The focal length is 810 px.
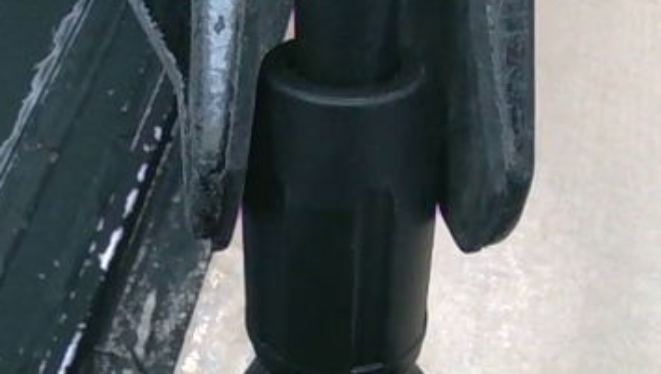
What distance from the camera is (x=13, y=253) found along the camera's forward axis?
33.3cm

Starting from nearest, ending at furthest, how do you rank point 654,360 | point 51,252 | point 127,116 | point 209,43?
point 209,43, point 654,360, point 51,252, point 127,116

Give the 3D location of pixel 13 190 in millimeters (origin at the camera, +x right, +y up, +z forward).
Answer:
(-135, -2, 347)

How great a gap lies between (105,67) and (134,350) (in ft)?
0.444

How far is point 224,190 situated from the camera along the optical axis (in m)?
0.091

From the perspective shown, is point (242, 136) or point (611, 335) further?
point (611, 335)

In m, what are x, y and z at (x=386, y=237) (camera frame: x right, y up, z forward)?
(0.007, -0.006, 0.095)

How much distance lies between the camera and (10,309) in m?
0.321

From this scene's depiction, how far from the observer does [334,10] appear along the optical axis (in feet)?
0.287

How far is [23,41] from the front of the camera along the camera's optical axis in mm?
386

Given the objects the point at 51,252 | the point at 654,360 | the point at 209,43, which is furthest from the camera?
the point at 51,252

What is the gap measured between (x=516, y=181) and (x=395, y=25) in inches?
0.87

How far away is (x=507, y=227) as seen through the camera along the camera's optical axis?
93 mm

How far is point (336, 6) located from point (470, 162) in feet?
0.076

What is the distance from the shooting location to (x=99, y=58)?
1.247ft

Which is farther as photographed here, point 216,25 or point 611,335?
point 611,335

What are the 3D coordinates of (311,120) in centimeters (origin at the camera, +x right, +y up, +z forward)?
(-0.2, 0.7, 8.9)

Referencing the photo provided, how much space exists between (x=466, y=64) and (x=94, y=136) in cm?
29.5

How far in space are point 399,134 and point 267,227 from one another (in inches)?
0.79

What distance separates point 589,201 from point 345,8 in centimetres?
26.3

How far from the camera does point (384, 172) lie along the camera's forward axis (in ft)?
0.299

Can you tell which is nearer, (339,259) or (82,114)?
(339,259)

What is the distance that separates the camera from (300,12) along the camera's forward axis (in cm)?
9.0
